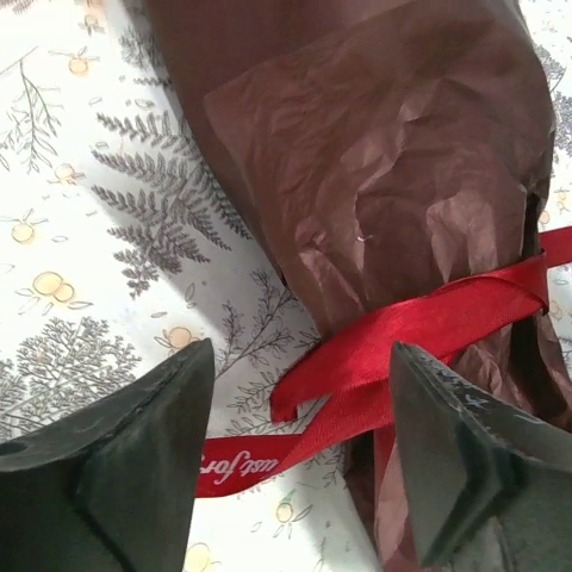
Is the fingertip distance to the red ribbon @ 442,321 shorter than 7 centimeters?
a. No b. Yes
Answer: a.
